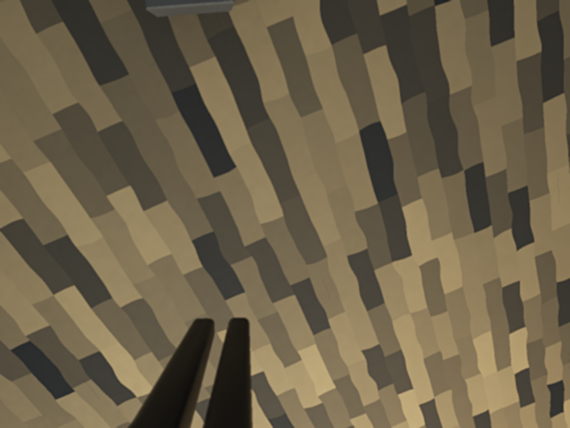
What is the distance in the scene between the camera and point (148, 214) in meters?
0.22

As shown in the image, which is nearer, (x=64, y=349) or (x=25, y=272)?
(x=25, y=272)

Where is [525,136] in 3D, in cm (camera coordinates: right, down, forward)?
(15.1, -4.8, 24.1)

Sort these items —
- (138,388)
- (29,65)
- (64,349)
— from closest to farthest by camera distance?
1. (29,65)
2. (64,349)
3. (138,388)

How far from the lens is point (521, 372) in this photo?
0.33 meters

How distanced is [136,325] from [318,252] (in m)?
0.12

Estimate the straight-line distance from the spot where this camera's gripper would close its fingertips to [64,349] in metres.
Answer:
0.17

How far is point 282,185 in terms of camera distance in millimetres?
225

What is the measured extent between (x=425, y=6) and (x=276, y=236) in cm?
15.0

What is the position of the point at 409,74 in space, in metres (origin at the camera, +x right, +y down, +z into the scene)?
(0.069, -0.077, 0.213)

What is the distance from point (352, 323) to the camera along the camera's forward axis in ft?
0.90

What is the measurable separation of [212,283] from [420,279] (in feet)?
0.47

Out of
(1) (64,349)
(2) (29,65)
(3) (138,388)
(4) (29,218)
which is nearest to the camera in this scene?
(2) (29,65)

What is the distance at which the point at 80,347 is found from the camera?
0.24 m

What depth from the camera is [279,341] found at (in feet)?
0.89

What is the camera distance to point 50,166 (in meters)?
0.20

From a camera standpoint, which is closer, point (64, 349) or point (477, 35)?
point (477, 35)

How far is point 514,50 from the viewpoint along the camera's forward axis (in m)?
0.22

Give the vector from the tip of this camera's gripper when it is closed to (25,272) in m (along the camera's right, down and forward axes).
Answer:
(-0.128, -0.004, 0.094)

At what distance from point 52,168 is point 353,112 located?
16.4 centimetres

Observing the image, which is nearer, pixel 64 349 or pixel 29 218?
pixel 29 218

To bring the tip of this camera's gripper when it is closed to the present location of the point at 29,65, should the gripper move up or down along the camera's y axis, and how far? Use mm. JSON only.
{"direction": "up", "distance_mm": 107}

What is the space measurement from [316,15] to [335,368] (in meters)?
0.24

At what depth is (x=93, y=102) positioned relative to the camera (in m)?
0.19

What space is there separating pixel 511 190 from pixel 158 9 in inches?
9.23

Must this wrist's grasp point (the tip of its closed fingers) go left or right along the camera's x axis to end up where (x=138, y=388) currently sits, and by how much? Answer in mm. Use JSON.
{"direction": "left", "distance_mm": 80}

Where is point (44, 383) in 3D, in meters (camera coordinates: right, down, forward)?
(-0.157, 0.111, 0.250)
